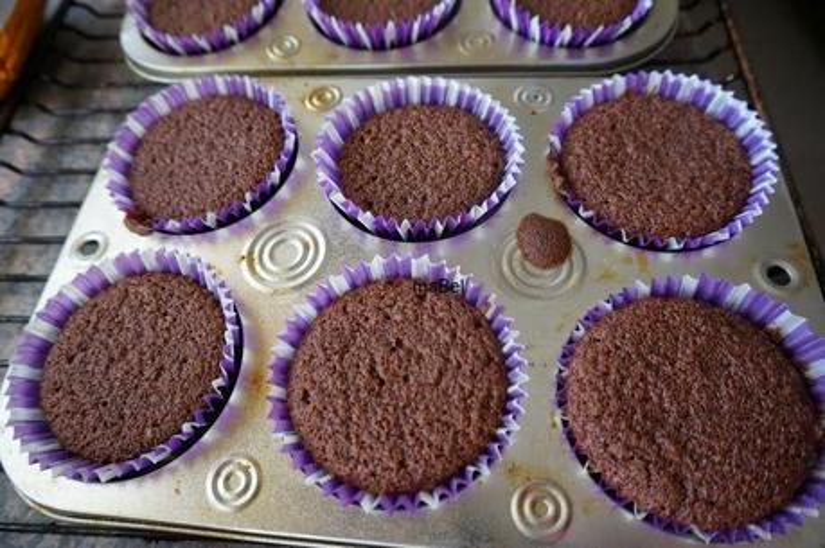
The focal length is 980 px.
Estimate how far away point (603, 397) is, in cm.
25.0
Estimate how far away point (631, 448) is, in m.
0.245
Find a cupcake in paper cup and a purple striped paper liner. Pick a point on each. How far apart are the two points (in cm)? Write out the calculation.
Cupcake in paper cup: at (398, 385), depth ≈ 25.7 cm
Purple striped paper liner: at (360, 281), depth ≈ 27.4 cm
Difference across the image ≈ 2.9 cm
Depth difference = 27.4 - 25.7 = 1.7 cm
Straight-line distance = √(difference across the image² + depth difference²) = √(2.9² + 1.7²) = 3.4 cm
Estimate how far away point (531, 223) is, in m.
0.278
